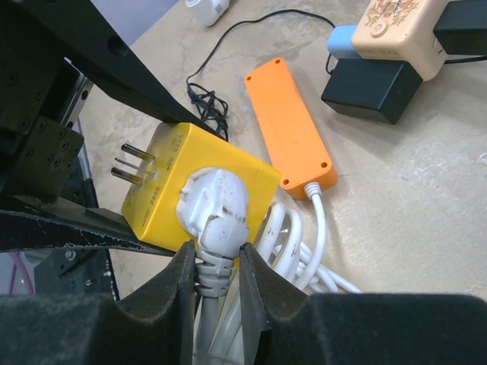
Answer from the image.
Q: Of the two ends of the x-interval covering the plug and the orange power strip, which, left or right, is set by the plug?
A: Left
Q: For the plug and the orange power strip to be equally far from the camera by moving only the orange power strip, should the orange power strip go away from the camera or toward the camera?
A: Toward the camera
Q: If the orange power strip and the plug exchange spots in this image, where does the plug sit relative to the orange power strip, right or left?
A: Right
Q: In the OpenGL convention, where the camera looks down the negative z axis, which object has a z value nearer to zero, the orange power strip or the socket?
A: The socket
Q: Reading the image line by line, starting at the top like a page of text, which of the orange power strip or the plug comes earlier?
A: The orange power strip
